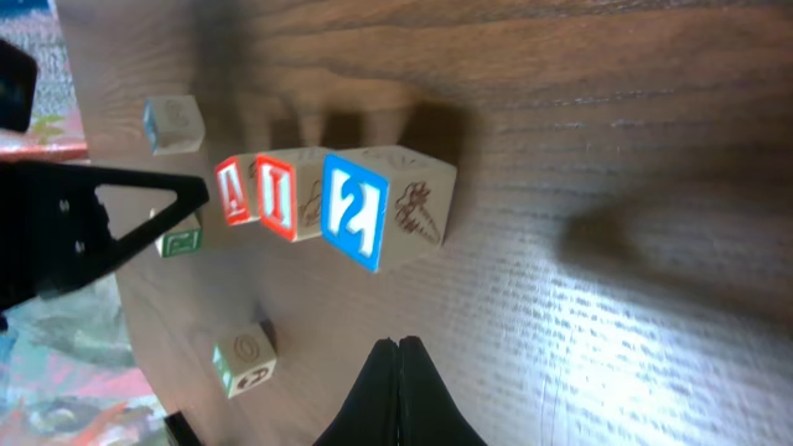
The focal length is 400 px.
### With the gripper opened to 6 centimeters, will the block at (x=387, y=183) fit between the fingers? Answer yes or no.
yes

